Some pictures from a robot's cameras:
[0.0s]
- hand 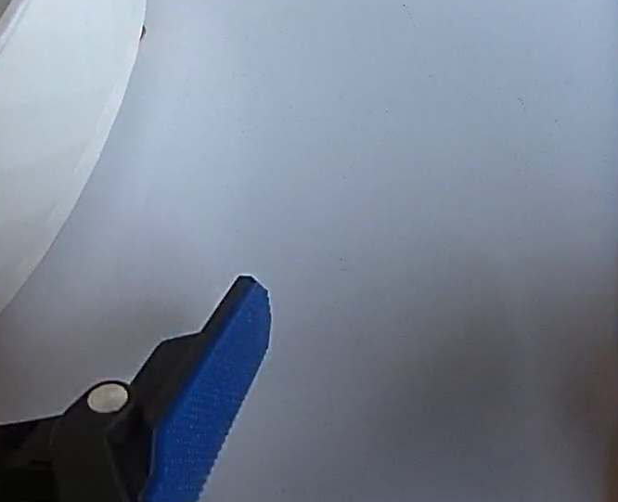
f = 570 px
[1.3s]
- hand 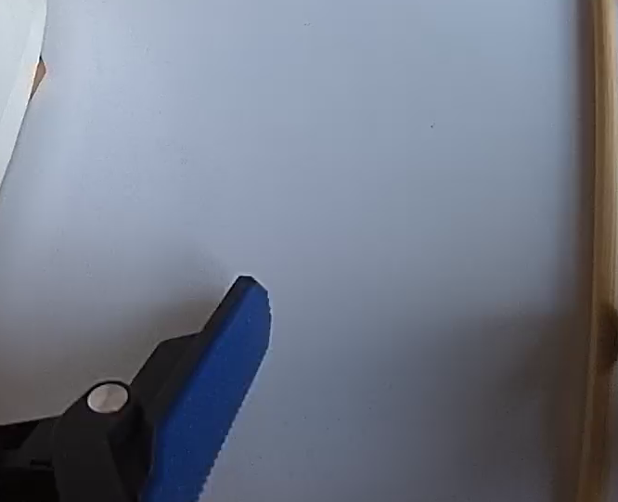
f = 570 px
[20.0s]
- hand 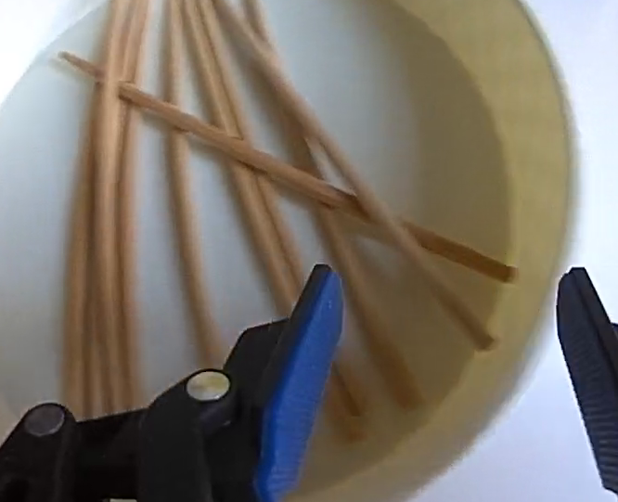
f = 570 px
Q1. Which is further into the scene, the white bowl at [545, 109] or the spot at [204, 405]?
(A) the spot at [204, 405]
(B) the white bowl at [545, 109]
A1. B

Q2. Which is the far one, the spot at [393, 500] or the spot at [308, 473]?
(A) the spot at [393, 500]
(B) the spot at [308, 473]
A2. B

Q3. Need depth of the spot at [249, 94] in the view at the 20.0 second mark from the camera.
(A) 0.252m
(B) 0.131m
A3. A

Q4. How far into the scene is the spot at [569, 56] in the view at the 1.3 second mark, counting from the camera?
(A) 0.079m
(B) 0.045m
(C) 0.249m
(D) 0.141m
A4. D

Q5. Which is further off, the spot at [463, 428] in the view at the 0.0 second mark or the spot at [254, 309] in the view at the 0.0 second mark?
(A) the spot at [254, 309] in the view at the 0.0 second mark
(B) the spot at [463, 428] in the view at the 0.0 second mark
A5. B

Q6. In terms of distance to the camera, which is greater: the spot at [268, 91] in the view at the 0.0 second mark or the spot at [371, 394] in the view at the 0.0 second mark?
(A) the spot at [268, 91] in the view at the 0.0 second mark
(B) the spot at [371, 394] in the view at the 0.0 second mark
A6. A

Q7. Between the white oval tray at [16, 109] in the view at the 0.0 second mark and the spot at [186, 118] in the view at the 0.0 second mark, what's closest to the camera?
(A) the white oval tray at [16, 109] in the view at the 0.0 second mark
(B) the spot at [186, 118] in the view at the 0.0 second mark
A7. A

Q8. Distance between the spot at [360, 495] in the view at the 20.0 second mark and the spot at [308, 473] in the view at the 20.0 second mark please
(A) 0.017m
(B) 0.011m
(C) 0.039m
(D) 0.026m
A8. C

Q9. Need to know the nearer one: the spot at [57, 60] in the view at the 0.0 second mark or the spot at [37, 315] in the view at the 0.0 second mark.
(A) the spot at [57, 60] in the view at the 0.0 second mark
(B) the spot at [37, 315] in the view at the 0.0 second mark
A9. A

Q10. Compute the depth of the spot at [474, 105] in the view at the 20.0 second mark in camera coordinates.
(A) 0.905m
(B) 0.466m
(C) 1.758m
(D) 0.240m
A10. D

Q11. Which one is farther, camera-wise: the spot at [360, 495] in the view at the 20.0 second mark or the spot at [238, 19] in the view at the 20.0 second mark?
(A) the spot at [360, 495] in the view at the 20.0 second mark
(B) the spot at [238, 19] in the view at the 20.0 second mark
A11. B

